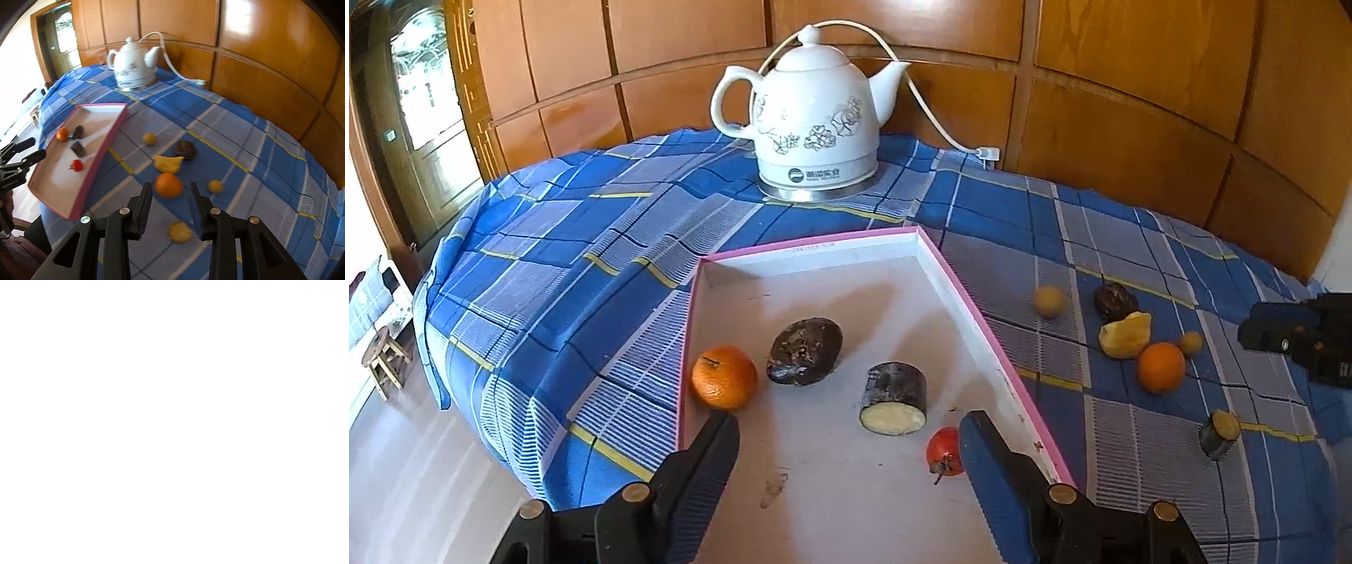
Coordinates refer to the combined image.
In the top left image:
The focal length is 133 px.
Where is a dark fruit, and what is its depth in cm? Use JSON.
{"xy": [185, 149], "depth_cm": 24.8}
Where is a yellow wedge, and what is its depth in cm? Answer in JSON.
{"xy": [168, 164], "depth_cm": 22.5}
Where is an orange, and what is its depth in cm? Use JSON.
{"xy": [168, 185], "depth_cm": 19.3}
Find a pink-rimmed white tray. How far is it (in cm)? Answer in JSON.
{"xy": [108, 138], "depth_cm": 25.9}
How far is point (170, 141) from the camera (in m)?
0.288
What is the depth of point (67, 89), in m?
0.545
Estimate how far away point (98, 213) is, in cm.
18.8
